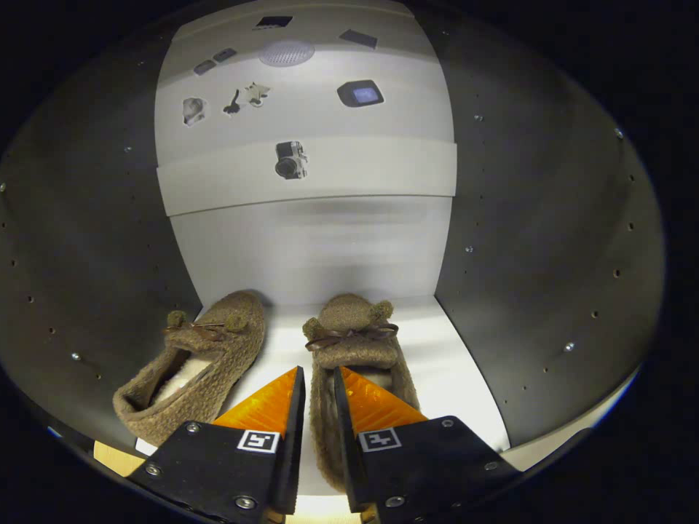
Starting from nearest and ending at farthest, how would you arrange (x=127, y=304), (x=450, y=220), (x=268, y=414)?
(x=268, y=414) < (x=127, y=304) < (x=450, y=220)

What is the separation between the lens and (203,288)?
0.936ft

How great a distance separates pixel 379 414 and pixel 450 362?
0.533 ft

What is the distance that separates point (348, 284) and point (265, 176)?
0.178 m

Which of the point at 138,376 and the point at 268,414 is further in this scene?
the point at 138,376

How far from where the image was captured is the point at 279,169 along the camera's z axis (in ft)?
0.731

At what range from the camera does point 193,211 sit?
0.751 feet

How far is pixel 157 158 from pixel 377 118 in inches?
10.08

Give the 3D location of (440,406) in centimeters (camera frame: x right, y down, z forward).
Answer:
(8.6, 14.3, 16.3)

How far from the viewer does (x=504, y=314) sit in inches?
6.67

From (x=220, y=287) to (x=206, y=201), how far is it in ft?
0.445

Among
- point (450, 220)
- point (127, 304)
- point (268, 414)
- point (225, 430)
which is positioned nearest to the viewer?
point (225, 430)

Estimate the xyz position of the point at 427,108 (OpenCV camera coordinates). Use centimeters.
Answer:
(9.5, -19.5, 20.1)

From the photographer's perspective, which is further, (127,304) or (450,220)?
(450,220)

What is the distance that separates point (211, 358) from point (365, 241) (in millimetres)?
210

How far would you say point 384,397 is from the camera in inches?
3.94

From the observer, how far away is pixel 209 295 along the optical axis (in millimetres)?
293

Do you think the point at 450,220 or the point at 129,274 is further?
the point at 450,220

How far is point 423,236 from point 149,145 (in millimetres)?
352

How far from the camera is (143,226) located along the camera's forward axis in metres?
0.180

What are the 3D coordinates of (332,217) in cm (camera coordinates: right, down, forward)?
(-1.8, -5.5, 25.5)

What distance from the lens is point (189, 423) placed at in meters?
0.054

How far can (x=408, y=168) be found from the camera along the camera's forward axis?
23.4 centimetres
